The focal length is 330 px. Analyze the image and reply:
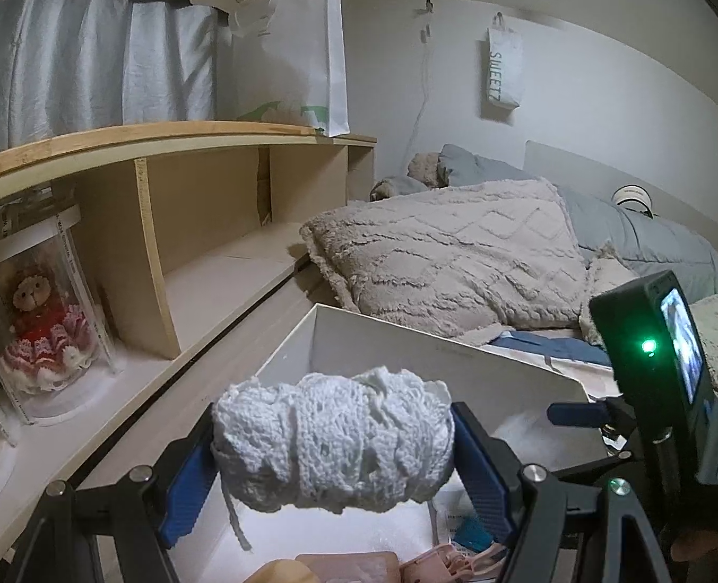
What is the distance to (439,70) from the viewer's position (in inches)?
38.03

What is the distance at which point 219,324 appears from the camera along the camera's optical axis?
1.447 feet

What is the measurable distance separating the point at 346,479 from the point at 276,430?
2.5 cm

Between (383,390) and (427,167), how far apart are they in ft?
2.898

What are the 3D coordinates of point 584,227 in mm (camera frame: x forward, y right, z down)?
(742, 630, -191)

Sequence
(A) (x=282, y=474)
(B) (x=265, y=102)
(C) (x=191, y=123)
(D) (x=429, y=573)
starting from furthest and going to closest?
(B) (x=265, y=102), (C) (x=191, y=123), (D) (x=429, y=573), (A) (x=282, y=474)

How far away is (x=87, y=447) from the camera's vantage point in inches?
8.47

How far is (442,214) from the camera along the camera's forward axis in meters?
0.632

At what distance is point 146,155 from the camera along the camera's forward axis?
0.853 feet

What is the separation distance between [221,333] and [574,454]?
1.571 feet

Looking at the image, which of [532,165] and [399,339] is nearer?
[399,339]

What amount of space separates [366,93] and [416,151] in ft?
0.965

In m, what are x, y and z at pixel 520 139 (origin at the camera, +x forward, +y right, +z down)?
(0.991, 0.589, -0.561)

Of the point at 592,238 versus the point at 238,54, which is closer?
the point at 238,54

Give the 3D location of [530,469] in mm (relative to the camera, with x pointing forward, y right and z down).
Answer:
(69, 47, 46)

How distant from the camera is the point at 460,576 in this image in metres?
0.151

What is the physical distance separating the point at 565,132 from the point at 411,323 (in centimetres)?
105.8

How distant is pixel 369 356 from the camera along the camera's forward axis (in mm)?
289

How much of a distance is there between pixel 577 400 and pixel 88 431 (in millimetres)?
482

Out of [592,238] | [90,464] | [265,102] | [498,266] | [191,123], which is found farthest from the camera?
[592,238]

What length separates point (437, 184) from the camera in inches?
33.11

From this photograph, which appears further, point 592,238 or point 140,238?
point 592,238

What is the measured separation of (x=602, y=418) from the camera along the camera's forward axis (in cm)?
16.0
